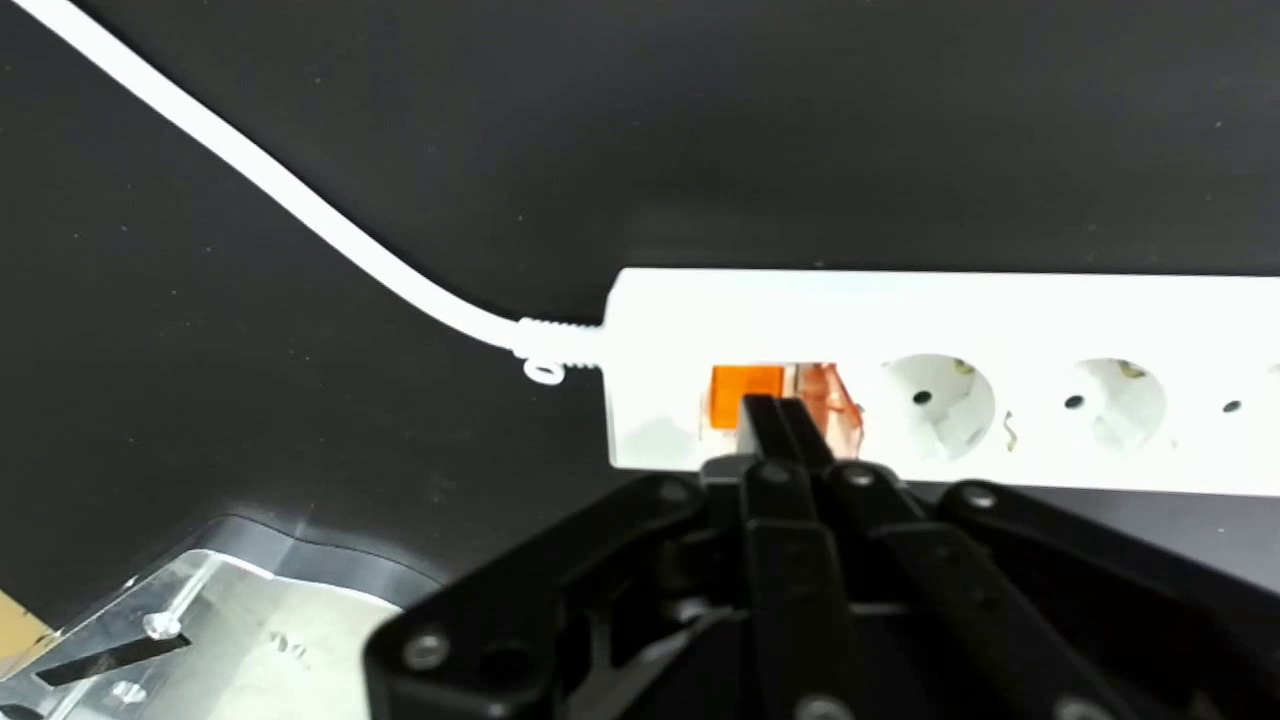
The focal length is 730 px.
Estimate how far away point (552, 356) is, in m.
0.222
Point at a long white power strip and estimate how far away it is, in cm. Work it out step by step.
Pixel: (1068, 381)
Edge pixels: (940, 479), (943, 273)
Size in pixels = sqrt((943 - 940)^2 + (479 - 273)^2) = 206 px
Actual size ≈ 5.9 cm
Distance = focal length * actual size / size in pixels = 730 * 5.9 / 206 = 20.9 cm
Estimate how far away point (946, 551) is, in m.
0.099
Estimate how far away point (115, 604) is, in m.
0.306
